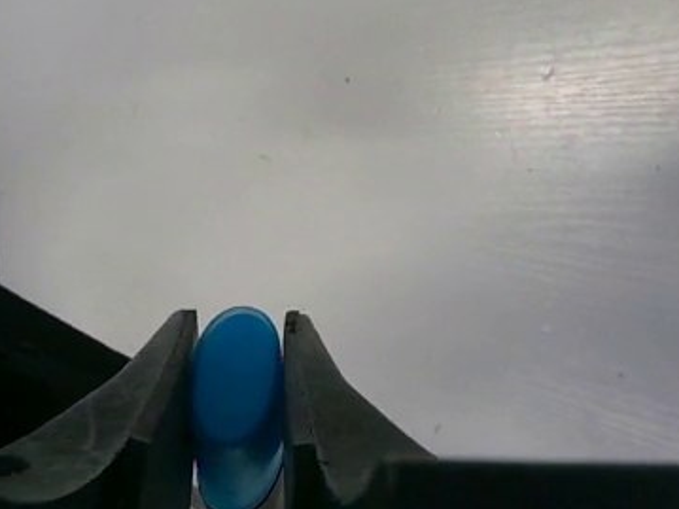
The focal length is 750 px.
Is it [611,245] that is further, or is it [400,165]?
[400,165]

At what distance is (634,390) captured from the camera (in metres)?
0.30

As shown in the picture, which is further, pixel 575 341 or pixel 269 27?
pixel 269 27

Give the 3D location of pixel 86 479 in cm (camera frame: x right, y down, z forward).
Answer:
(-2.3, 2.1, 6.7)

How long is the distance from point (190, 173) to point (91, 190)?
0.456ft

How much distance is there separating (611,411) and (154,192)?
1.100 feet

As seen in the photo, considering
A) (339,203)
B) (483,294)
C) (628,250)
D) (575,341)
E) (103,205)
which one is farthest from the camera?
(103,205)

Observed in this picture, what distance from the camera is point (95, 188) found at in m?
0.57

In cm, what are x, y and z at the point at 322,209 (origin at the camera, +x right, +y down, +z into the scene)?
(-1.0, -2.5, 40.4)

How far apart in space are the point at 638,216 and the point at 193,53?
290 millimetres

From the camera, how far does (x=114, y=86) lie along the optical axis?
1.753 feet

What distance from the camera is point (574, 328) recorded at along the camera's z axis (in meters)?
0.32

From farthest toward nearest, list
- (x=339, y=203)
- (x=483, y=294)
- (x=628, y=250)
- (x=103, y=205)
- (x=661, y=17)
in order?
(x=103, y=205)
(x=339, y=203)
(x=483, y=294)
(x=628, y=250)
(x=661, y=17)

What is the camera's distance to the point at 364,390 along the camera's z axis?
0.40 metres

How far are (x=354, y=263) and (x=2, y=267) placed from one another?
490 mm

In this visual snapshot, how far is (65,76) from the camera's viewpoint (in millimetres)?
585

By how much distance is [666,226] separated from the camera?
0.28 metres

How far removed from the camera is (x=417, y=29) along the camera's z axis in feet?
1.13

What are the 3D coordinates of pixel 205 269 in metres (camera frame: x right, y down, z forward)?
(-0.089, 0.010, 0.487)

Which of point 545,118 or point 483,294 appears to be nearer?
point 545,118

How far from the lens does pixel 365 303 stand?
392 millimetres

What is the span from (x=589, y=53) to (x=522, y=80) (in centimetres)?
2.9
